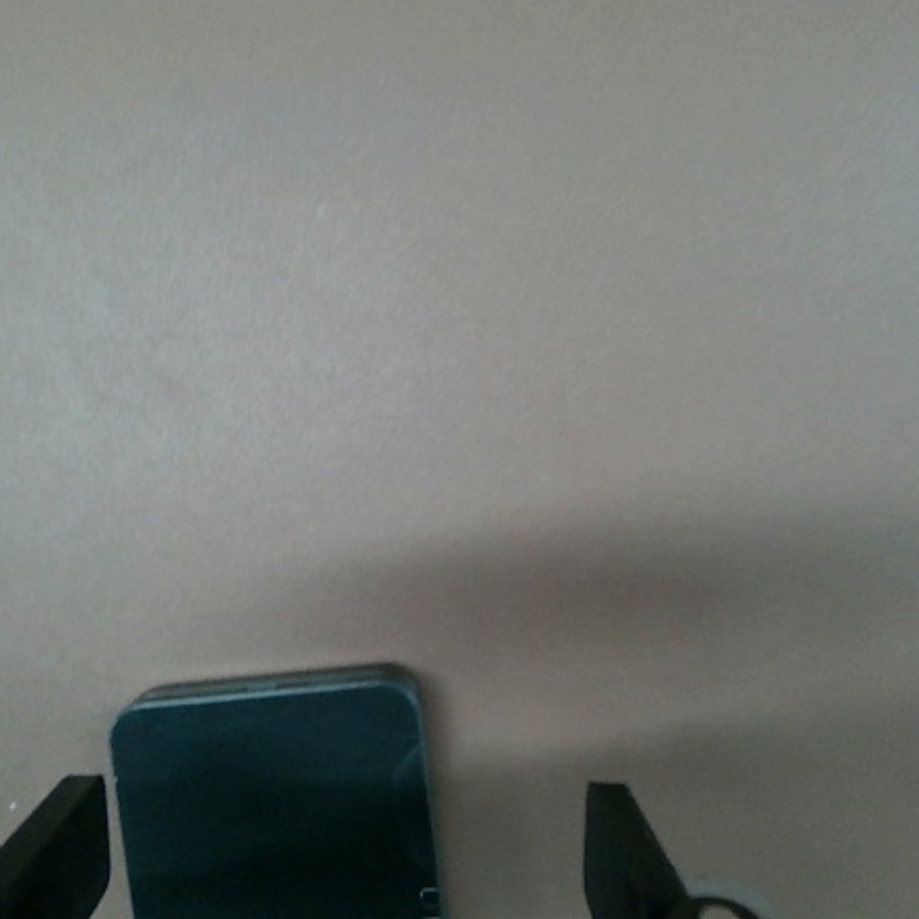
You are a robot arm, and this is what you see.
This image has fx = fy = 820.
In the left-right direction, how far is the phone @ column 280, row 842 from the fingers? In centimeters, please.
left 1.8 cm

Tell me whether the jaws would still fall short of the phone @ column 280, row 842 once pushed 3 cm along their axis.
nope

